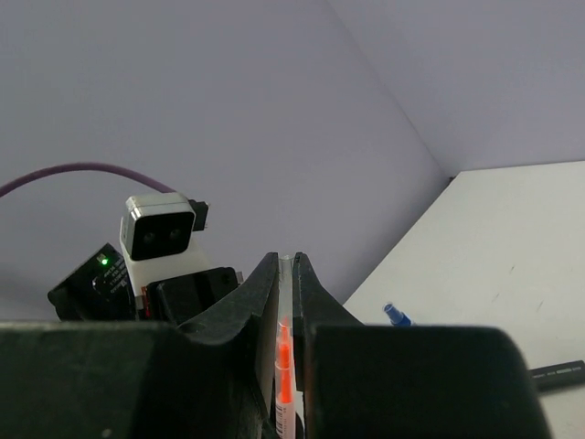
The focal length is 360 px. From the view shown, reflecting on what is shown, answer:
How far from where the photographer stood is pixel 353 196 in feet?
2.77

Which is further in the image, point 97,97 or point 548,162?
point 548,162

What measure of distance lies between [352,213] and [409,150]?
229 millimetres

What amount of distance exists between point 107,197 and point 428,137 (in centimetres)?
73.2

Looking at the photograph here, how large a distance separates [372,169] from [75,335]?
86.2 cm

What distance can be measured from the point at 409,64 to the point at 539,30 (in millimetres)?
266

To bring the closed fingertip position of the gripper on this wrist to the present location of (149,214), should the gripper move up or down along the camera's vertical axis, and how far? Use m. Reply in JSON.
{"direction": "up", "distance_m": 0.021}

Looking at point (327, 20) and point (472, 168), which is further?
point (472, 168)

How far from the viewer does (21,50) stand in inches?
23.28

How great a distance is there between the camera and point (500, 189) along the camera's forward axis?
2.402 ft

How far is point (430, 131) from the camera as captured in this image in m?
0.87

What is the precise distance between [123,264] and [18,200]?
0.44 metres

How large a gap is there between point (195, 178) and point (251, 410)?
67.7 cm

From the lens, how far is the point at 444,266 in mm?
662

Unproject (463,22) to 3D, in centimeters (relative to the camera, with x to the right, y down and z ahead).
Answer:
(28.2, -33.6, 61.3)

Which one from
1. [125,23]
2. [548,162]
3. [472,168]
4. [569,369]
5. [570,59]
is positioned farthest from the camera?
[472,168]

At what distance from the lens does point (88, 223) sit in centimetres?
63.1

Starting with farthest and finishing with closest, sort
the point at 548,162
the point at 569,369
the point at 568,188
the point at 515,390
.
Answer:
the point at 548,162, the point at 568,188, the point at 569,369, the point at 515,390

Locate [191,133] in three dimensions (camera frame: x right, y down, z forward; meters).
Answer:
(-0.214, -0.164, 0.702)

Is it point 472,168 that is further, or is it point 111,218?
point 472,168

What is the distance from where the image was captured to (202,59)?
70.3cm

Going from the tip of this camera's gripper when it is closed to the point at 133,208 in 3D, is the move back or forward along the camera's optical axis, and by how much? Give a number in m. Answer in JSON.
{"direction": "forward", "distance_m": 0.080}

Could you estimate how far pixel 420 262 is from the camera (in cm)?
72.1

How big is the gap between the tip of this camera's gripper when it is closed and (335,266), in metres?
0.70

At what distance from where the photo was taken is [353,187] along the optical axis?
84.5 cm

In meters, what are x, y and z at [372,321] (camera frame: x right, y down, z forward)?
(0.136, 0.198, 0.678)

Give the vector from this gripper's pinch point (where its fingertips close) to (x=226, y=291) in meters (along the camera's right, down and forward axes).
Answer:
(-0.046, 0.033, 0.101)
